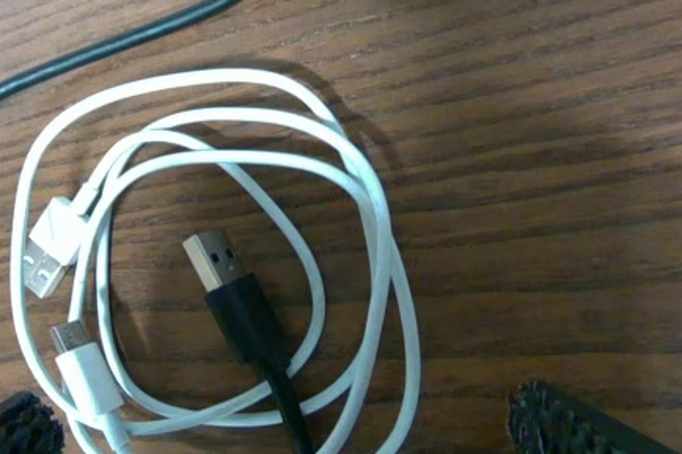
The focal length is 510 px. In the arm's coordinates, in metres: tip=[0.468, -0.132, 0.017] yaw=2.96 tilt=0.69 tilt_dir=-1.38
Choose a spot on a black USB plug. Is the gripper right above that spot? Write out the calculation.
Black USB plug: pixel (236, 299)
Going straight down, the gripper lands at: (303, 402)
Offset right in the image ≈ -0.013 m
Offset up in the image ≈ 0.023 m
Image right, in the arm's axes = (cos(yaw), sin(yaw)) = (cos(2.96), sin(2.96)) = (-0.984, 0.181)
Image up, in the arm's axes = (-sin(yaw), cos(yaw)) = (-0.181, -0.984)
Move = offset right × image right + offset up × image up = -0.013 × (-0.984, 0.181) + 0.023 × (-0.181, -0.984) = (0.009, -0.025) m
Goal = tip + move = (0.468, -0.132) + (0.009, -0.025) = (0.477, -0.157) m
Distance to move = √(0.009² + (-0.025)²) = 0.027 m
Lined up (within 0.02 m)? 0.027 ≥ 0.02, so no
